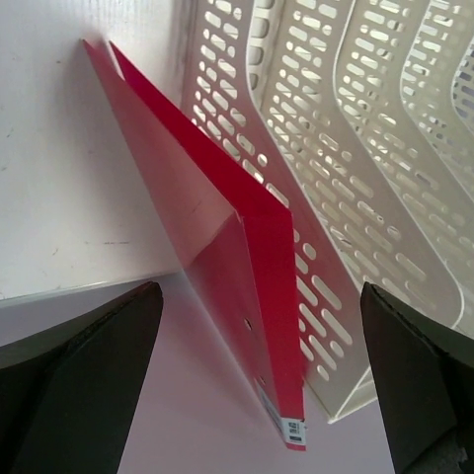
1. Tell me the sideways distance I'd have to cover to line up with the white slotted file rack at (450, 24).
right by 0.179 meters
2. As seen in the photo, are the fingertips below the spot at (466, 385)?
no
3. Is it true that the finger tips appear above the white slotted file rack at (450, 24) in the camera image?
no
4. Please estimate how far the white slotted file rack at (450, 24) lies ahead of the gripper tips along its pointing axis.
0.333 meters
